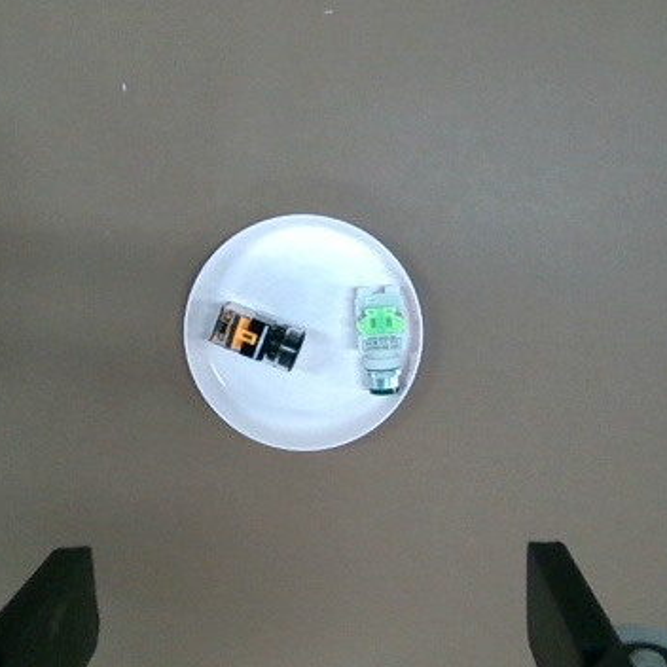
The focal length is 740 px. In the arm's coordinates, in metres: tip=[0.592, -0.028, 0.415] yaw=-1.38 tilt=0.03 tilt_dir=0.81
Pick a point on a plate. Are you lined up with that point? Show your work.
Plate: at (292, 268)
Going straight down, the gripper lands at: (349, 319)
Gap right in the picture ≈ -0.043 m
Gap up in the picture ≈ 0.041 m
Picture right, in the arm's axes = (cos(yaw), sin(yaw)) = (cos(-1.38), sin(-1.38)) = (0.190, -0.982)
Picture up, in the arm's axes = (-sin(yaw), cos(yaw)) = (0.982, 0.190)
Move = gap right * picture right + gap up * picture up = -0.043 * (0.190, -0.982) + 0.041 * (0.982, 0.190) = (0.032, 0.050) m
Goal = tip + move = (0.592, -0.028) + (0.032, 0.050) = (0.624, 0.022) m
Length of the move = sqrt(0.032^2 + 0.050^2) = 0.059 m
Lined up (within 0.02 m)? 0.059 >= 0.02, so no
